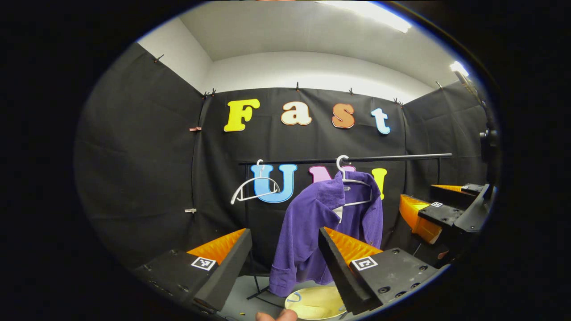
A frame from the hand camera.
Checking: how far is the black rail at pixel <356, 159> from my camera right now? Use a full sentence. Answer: The black rail at pixel <356, 159> sits 43.7 cm from the camera.
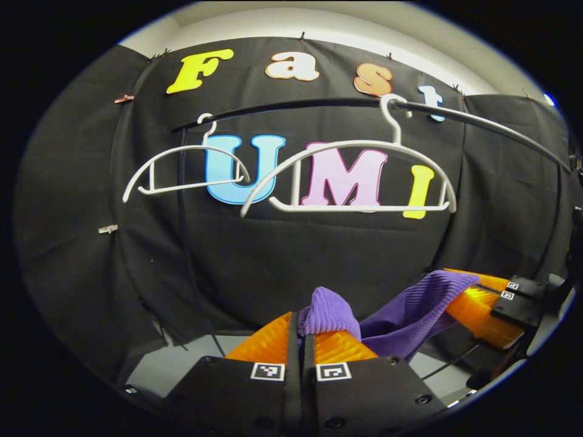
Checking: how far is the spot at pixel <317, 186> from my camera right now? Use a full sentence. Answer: The spot at pixel <317, 186> sits 75.5 cm from the camera.
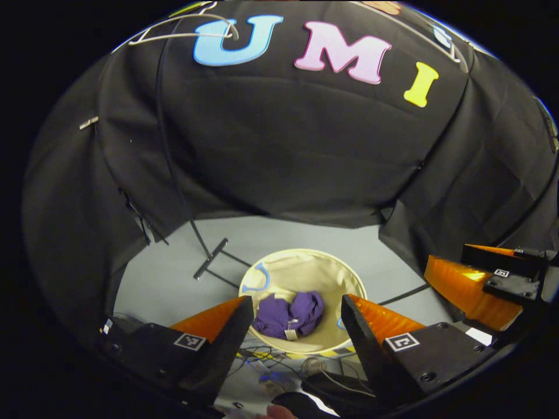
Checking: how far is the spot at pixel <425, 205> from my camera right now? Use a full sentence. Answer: The spot at pixel <425, 205> sits 71.3 cm from the camera.
